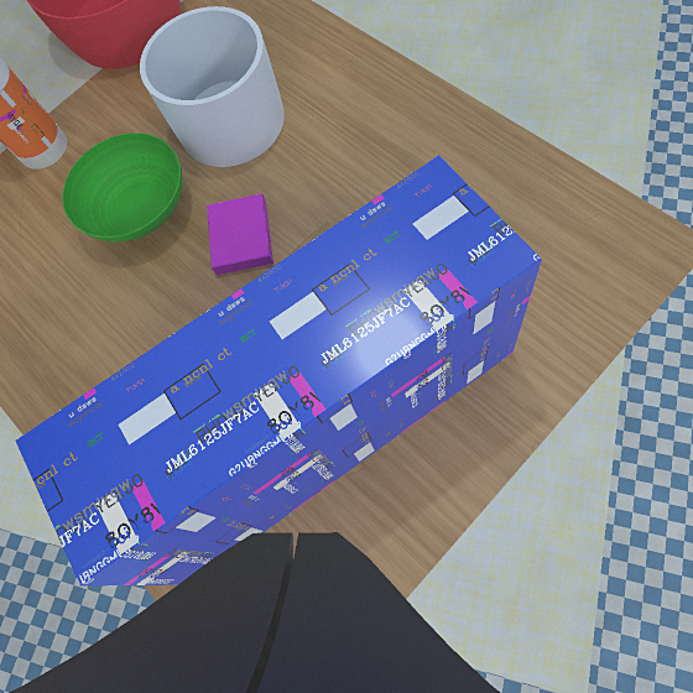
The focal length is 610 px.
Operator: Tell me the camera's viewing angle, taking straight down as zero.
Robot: 23 deg
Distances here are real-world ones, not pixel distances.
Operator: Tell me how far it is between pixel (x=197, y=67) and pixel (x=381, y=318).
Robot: 341 millimeters
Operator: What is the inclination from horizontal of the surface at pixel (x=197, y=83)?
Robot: 88 deg
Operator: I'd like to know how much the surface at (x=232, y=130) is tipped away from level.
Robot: 89 deg
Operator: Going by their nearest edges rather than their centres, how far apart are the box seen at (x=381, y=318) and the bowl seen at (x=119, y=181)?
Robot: 150 millimeters
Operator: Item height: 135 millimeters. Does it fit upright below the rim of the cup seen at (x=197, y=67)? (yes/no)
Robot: no
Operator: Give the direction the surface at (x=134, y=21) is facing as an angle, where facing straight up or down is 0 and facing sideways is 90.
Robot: 85 deg
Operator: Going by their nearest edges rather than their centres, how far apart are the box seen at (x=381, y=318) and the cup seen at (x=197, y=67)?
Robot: 175 millimeters
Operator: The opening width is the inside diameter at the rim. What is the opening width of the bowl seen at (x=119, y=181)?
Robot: 94 millimeters
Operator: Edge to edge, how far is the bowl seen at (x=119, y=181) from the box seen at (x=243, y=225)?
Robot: 21 millimeters
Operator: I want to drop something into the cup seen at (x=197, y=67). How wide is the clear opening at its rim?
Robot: 87 millimeters
